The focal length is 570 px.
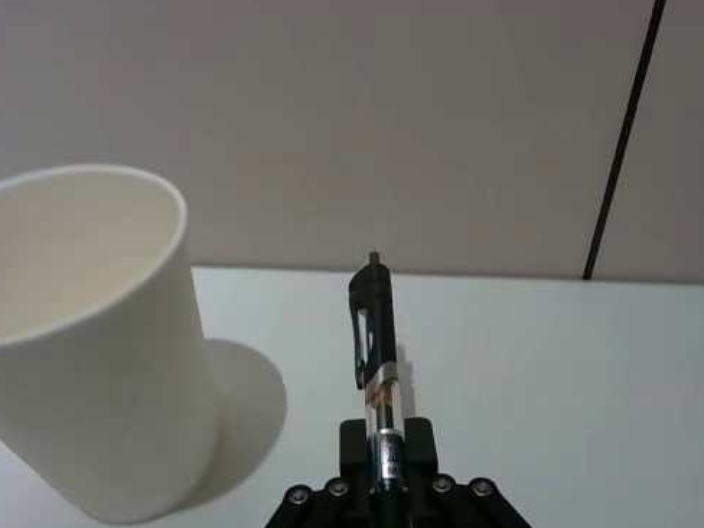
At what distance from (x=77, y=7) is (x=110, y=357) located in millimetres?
179

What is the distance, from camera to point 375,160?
28.2 cm

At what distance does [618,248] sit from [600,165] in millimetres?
54

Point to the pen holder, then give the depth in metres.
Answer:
(74, 371), 0.150 metres

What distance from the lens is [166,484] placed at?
0.209 meters

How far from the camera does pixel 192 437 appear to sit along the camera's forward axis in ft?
0.689

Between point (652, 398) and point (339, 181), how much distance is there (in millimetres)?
181

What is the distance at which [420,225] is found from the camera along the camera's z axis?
0.304 m

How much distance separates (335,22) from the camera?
242 mm

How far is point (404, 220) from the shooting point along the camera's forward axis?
0.303m

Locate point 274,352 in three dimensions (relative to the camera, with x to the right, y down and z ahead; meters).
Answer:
(-0.038, 0.045, 0.286)

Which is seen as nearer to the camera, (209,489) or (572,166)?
(209,489)

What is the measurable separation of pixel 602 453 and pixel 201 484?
0.550ft

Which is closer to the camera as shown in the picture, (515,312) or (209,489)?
(209,489)

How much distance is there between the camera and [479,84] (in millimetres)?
249

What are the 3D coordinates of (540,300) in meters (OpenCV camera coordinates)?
(0.101, 0.020, 0.300)

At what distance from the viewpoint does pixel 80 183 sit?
19.7 cm

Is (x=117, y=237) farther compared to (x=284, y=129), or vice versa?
(x=284, y=129)
